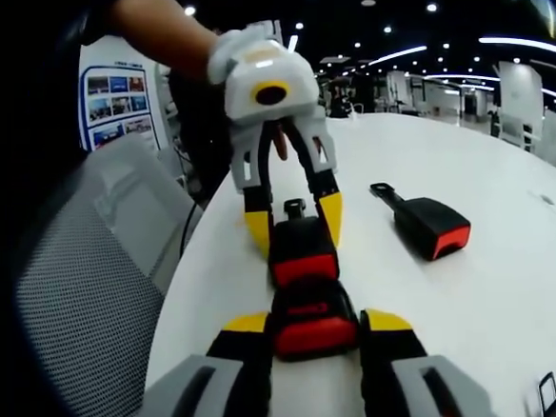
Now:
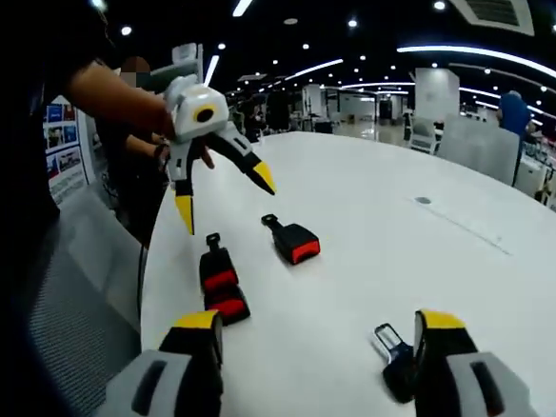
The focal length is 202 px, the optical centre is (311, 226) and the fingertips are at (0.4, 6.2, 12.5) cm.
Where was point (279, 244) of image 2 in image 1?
[409, 225]
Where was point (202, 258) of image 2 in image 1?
[276, 228]
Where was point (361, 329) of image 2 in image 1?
[523, 379]
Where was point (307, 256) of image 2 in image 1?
[451, 249]
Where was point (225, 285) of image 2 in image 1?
[315, 279]
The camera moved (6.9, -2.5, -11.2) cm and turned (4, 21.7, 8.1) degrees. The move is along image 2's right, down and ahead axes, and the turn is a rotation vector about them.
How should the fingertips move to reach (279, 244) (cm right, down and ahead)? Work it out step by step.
Same point in image 1: (409, 225)
Lens distortion: too large to triangulate
Estimated depth ~ 30.3 cm
Right of the camera = (x - centre x) * depth / focal length = (279 - 311) * 30.3 / 202 = -4.8 cm
Down from the camera = (y - centre y) * depth / focal length = (244 - 226) * 30.3 / 202 = 2.7 cm
From the fingertips = (right, down, depth) - fingertips = (-4.8, 2.7, 30.3) - (0.4, 6.2, 12.5) = (-5.2, -3.5, 17.8) cm
Would closing now pinch that exact spot? no
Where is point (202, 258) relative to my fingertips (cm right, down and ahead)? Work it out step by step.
Same point in image 1: (276, 228)
Lens distortion: too large to triangulate
Estimated depth ~ 26.4 cm
Right of the camera ~ -16.0 cm
Down from the camera ~ 4.7 cm
From the fingertips = (right, down, depth) - fingertips = (-16.0, 4.7, 26.4) - (0.4, 6.2, 12.5) = (-16.4, -1.5, 13.9) cm
Would closing now pinch that exact spot? no
